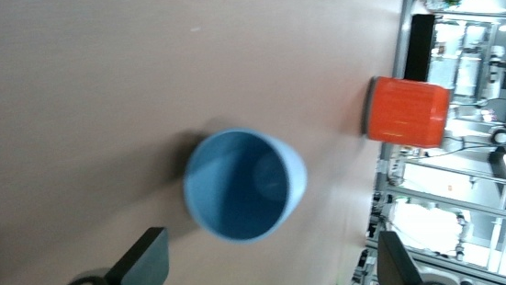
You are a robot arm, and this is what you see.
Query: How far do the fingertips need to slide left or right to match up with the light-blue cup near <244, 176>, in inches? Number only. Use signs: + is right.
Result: -1.4
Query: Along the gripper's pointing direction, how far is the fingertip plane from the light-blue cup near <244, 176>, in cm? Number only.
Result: 15.1
